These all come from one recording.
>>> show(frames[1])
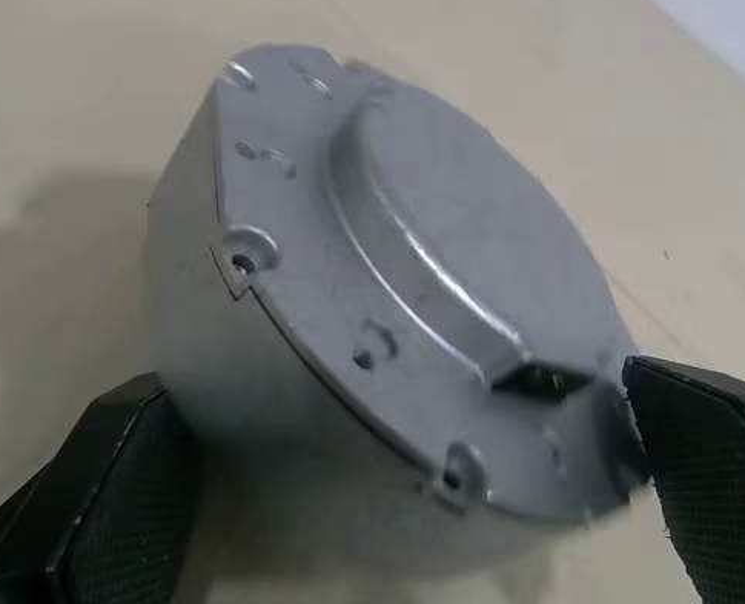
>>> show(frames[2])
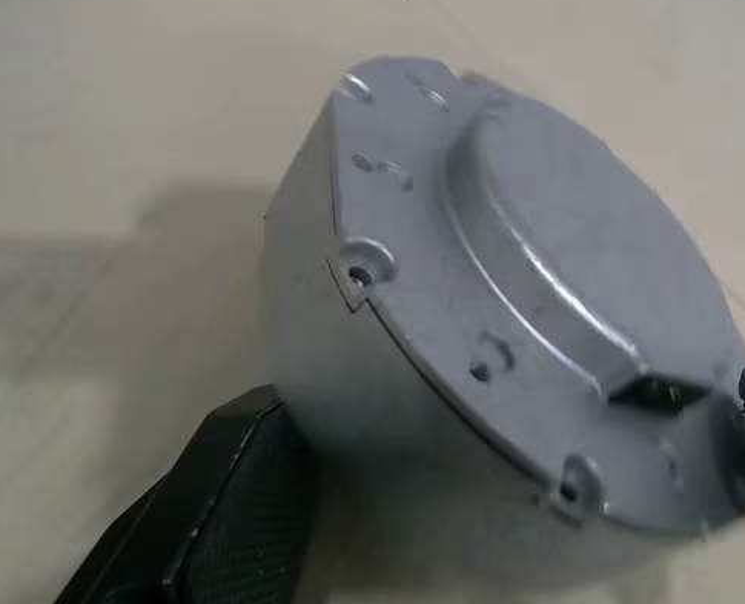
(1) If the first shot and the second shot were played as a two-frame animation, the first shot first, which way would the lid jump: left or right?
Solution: right
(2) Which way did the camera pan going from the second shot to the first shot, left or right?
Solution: right
